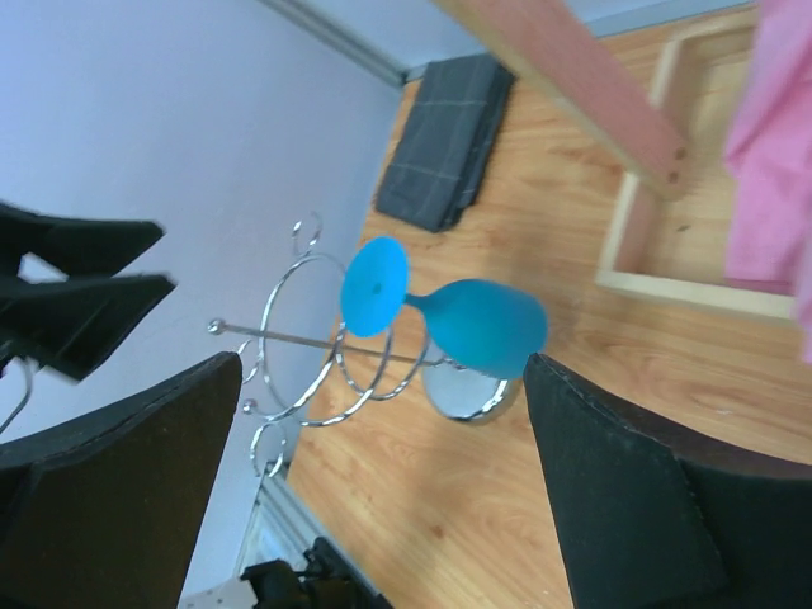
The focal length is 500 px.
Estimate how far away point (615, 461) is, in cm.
8.8
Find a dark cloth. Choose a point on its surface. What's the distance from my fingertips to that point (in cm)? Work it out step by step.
Where the fingertips would meet: at (380, 366), depth: about 14.9 cm
Dark cloth: at (433, 178), depth: about 67.6 cm
Forward = object depth - fingertip depth = 67.6 - 14.9 = 52.7 cm
Right of the fingertips: about 4.9 cm
Down from the fingertips: about -18.8 cm
Distance = sqrt(forward^2 + right^2 + down^2) = sqrt(52.7^2 + 4.9^2 + (-18.8)^2) = 56.2 cm
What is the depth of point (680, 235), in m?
0.430
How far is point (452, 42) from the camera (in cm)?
71.9
